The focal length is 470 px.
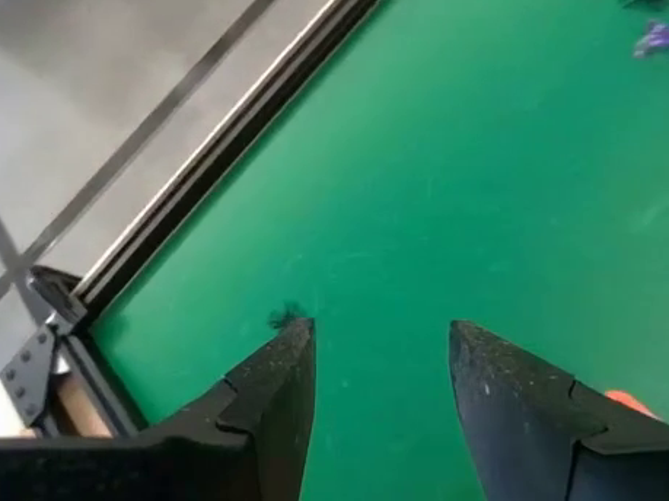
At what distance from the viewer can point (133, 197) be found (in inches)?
61.97

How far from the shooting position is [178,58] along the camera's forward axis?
1697 mm

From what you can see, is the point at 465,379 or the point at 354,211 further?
the point at 354,211

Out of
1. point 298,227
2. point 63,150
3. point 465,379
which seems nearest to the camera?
point 465,379

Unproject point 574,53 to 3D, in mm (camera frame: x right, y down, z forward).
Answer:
(170, -140, 331)

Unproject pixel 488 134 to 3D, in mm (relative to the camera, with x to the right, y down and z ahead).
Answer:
(110, -82, 336)

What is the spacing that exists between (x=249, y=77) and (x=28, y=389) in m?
1.35

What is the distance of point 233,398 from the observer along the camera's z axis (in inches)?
2.67

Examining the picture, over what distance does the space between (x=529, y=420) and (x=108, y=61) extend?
2.11m

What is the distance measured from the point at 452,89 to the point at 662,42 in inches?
5.48

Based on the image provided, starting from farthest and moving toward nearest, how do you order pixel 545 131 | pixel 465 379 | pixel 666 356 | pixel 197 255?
pixel 197 255 > pixel 545 131 > pixel 666 356 > pixel 465 379

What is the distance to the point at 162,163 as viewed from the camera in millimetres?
1573

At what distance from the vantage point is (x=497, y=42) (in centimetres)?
35.4

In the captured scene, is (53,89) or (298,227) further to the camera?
(53,89)

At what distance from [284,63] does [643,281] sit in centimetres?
31.2

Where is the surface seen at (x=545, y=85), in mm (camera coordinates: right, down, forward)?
(150, -117, 332)

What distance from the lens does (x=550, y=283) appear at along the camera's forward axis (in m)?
0.29

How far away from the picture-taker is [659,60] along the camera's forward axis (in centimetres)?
31.0

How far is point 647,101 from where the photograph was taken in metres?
0.30

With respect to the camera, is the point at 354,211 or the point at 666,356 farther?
the point at 354,211

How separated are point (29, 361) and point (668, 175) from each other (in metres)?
0.49

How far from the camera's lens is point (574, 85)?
325 millimetres

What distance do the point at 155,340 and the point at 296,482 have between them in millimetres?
329
